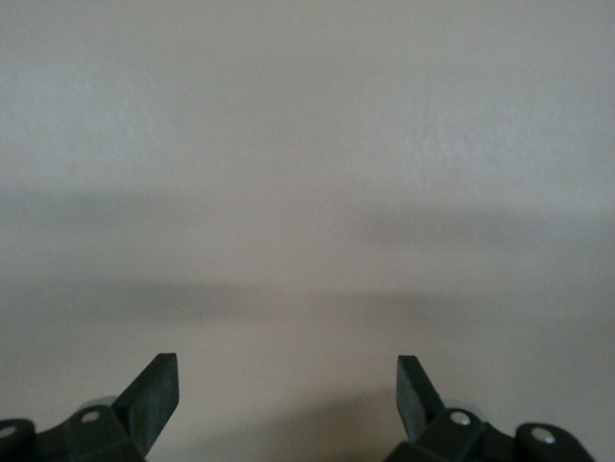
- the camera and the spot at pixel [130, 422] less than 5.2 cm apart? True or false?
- false
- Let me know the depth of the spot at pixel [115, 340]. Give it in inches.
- approx. 12.6 in
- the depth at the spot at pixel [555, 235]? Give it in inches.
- approx. 12.6 in
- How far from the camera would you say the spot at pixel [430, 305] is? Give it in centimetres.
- approx. 32.7 cm
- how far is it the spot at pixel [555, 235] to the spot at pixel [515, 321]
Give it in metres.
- approx. 0.084 m
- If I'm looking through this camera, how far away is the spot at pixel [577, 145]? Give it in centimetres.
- approx. 30.8 cm
